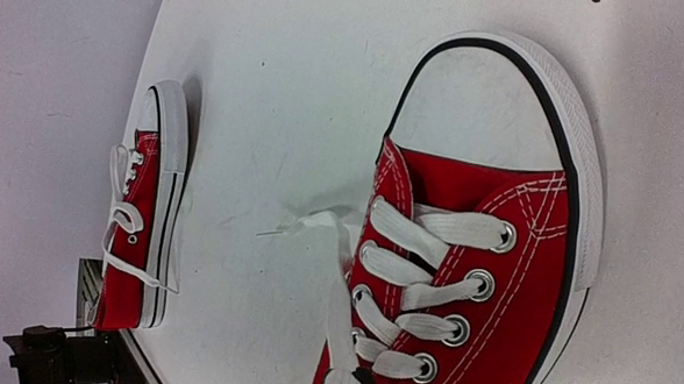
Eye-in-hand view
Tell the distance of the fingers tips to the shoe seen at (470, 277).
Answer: Approx. 0.046 metres.
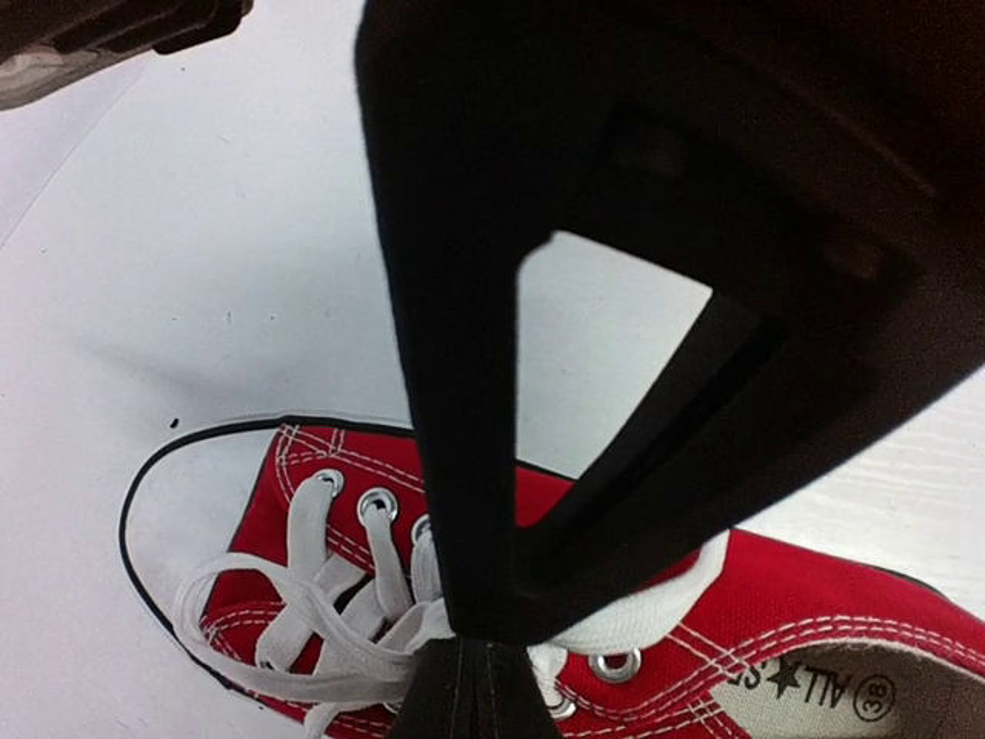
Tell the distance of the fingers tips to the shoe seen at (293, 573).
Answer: Approx. 0.048 metres.
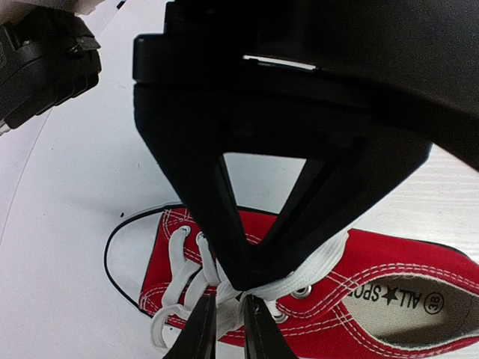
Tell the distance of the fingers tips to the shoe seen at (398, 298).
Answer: Approx. 0.094 metres.
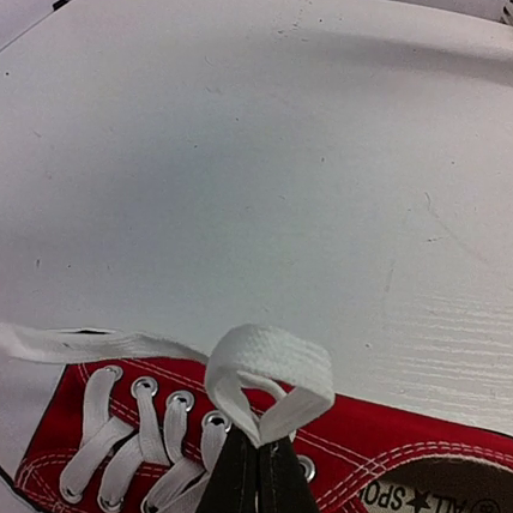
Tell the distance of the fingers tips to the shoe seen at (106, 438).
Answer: Approx. 0.063 metres.
